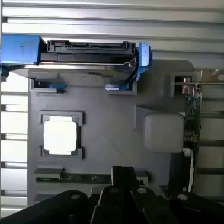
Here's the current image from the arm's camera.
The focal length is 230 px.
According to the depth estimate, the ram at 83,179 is 310mm from the camera.
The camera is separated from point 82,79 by 230mm.
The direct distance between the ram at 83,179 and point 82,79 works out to 145mm.
